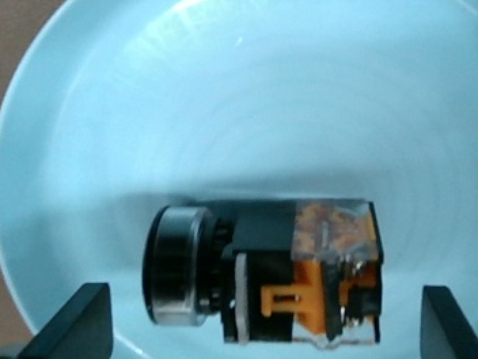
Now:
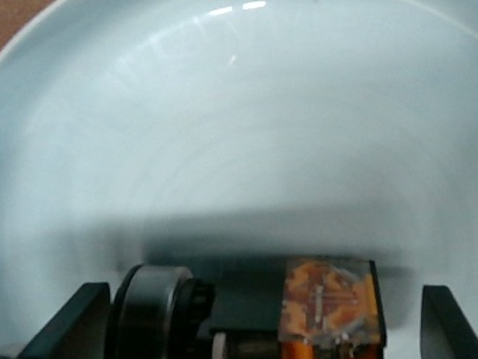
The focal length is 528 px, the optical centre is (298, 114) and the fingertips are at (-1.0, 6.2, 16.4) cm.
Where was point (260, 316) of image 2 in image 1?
[275, 238]
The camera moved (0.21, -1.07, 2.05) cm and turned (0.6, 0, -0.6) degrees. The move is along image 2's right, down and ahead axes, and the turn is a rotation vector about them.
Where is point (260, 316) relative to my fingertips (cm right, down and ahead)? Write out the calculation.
Same point in image 1: (275, 238)
Lens distortion: small
Corrected for the turn = (275, 238) rotated by (-0.6, 0, 0.6) degrees = (274, 244)
Parallax in y = 244 - 316 = -72 px
Pixels from centre = 244 - 114 = 130 px
Depth = (focal length * move down - pixels from centre * move ahead) / parallax = (528 * (-1.07) - 130 * 2.05) / (-72) = (-564.96 - 266.5) / (-72) = -831.46 / (-72) = 11.5 cm
Right of the camera = (x - centre x) * depth / focal length = (260 - 298) * 11.5 / 528 = -0.8 cm
Down from the camera = (y - centre y) * depth / focal length = (316 - 114) * 11.5 / 528 = 4.4 cm
Offset = (right, down, depth) - fingertips = (-0.8, 4.4, 11.5) - (-1.0, 6.2, 16.4) = (0.2, -1.8, -4.9) cm
If I closed now, would that point be between the fingertips? no
